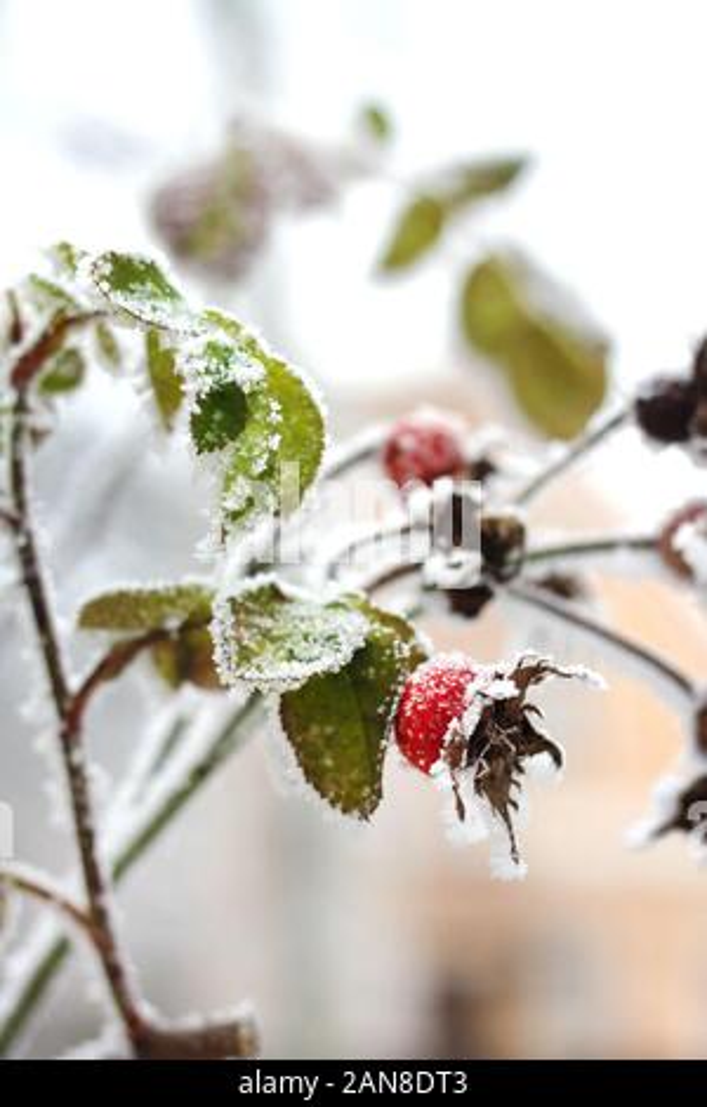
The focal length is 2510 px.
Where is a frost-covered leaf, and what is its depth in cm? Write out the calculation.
Pixel: (265, 429)
Endpoints: (236, 321), (276, 514)
Apparent span = √((276 - 236)² + (514 - 321)²) = 197 px
Actual span ≈ 2.5 cm
Depth = focal length · actual span / apparent span = 2510 · 2.5 / 197 = 31.9 cm
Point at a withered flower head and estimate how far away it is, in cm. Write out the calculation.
Pixel: (479, 733)
Endpoints: (465, 655), (514, 875)
Apparent span = √((514 - 465)² + (875 - 655)²) = 225 px
Actual span ≈ 2.9 cm
Depth = focal length · actual span / apparent span = 2510 · 2.9 / 225 = 32.4 cm
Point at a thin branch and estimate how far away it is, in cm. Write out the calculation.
Pixel: (604, 637)
Endpoints: (510, 585), (696, 693)
Apparent span = √((696 - 510)² + (693 - 585)²) = 215 px
Actual span ≈ 3.7 cm
Depth = focal length · actual span / apparent span = 2510 · 3.7 / 215 = 43.2 cm
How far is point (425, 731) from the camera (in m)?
0.327
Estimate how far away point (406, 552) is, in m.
0.430
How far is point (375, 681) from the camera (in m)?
0.338
